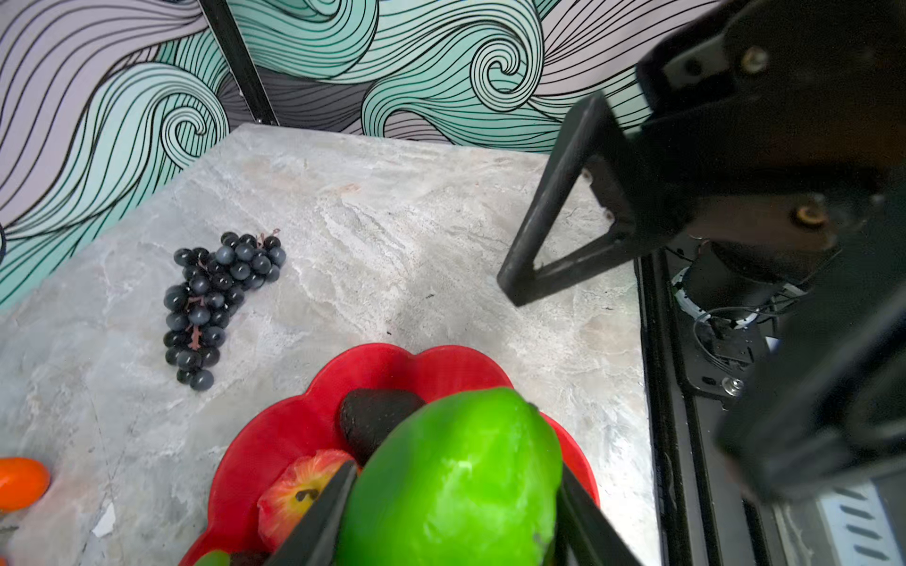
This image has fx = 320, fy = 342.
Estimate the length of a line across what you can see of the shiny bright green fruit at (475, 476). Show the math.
Real size ≈ 4.7 cm
Edges: (360, 476), (560, 476)
Size in the image = 560 - 360 = 200 px
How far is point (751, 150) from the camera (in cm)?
9.9
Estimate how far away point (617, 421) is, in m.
0.27
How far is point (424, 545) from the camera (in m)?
0.06
